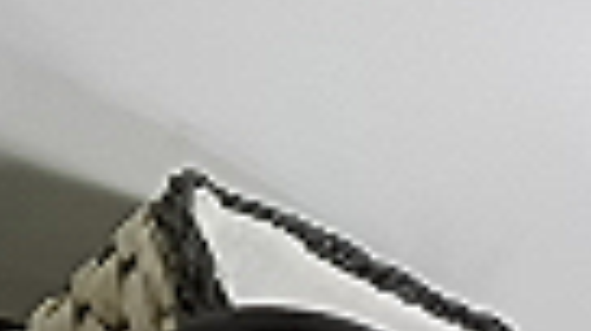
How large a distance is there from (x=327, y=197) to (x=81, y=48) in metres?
0.207

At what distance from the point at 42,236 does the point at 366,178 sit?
0.736 ft

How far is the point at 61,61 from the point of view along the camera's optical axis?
278 mm

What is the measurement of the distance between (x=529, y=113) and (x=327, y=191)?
160 mm

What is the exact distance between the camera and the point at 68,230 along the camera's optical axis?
34.1 cm

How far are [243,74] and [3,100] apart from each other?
0.417 feet

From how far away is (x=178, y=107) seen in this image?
1.056ft

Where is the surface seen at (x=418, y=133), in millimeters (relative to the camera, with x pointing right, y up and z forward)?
(84, 22, 417)

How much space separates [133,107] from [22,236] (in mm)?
107

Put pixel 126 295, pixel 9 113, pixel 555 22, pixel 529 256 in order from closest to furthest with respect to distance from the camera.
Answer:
pixel 126 295, pixel 9 113, pixel 555 22, pixel 529 256

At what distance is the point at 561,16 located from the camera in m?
0.400

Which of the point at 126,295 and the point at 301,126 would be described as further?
the point at 301,126

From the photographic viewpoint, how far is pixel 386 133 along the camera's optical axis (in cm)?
40.4

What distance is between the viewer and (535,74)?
1.391 ft

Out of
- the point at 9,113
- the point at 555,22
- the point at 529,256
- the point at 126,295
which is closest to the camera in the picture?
the point at 126,295

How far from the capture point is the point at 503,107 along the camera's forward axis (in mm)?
433

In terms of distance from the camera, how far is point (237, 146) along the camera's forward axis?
356mm

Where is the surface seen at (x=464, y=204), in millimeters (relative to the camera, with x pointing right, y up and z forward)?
(135, -32, 490)

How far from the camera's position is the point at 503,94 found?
1.392 ft

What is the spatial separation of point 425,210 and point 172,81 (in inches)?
9.84

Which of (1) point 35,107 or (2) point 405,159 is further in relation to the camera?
(2) point 405,159

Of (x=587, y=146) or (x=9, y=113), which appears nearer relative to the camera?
(x=9, y=113)

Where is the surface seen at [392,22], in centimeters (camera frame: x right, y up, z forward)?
(5.5, 8.2, 34.9)
